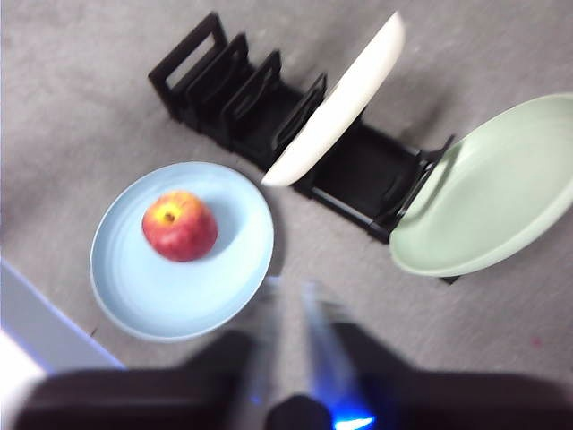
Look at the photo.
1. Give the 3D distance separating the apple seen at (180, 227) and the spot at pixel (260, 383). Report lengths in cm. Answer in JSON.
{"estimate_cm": 31.1}
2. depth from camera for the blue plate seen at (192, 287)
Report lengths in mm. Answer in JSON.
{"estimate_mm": 433}
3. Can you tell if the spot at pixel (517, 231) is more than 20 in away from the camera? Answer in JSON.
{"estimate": false}
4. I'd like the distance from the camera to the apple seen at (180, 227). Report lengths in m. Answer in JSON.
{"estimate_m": 0.392}
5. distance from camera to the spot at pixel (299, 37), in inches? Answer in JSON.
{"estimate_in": 22.5}
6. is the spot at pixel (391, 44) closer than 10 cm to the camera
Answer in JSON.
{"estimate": false}
